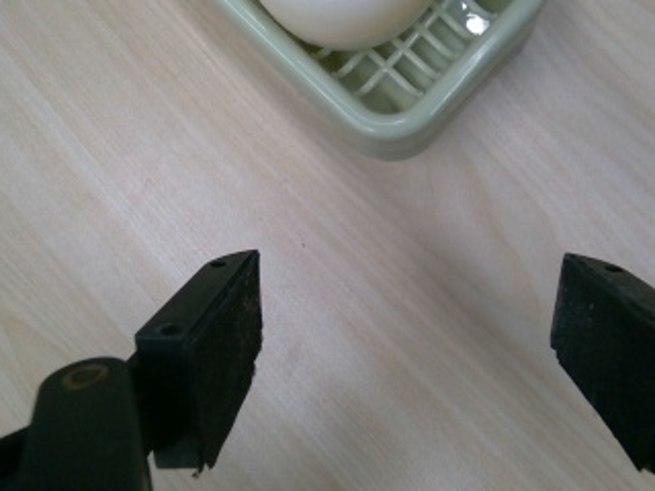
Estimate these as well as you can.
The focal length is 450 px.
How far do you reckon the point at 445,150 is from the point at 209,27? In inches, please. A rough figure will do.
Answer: 4 in
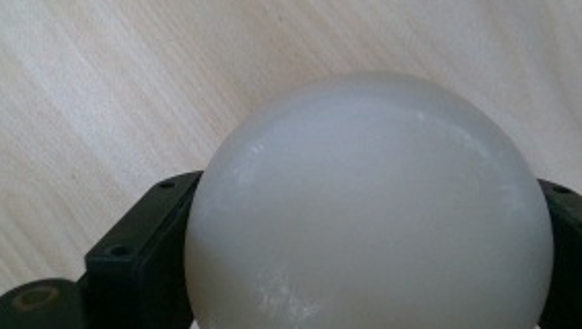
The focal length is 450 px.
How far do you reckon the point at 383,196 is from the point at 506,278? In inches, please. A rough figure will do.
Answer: 1 in
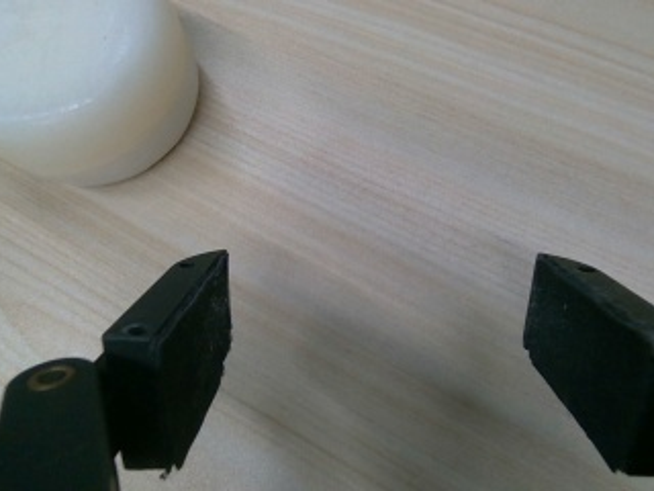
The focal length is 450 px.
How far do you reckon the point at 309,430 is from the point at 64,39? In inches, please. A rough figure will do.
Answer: 5 in
